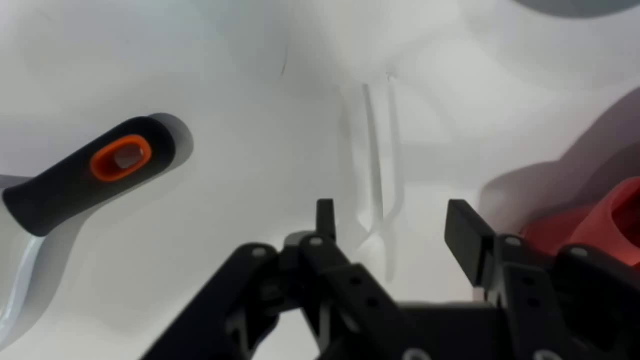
> Camera distance of the spot at (177, 55)? Reply in plain English.
The depth is 235 millimeters.
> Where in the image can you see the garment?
I can't see the garment here.
> How far is the spot at (223, 332) from me, looking through this camera? Reply in plain English.
It's 85 millimeters away.
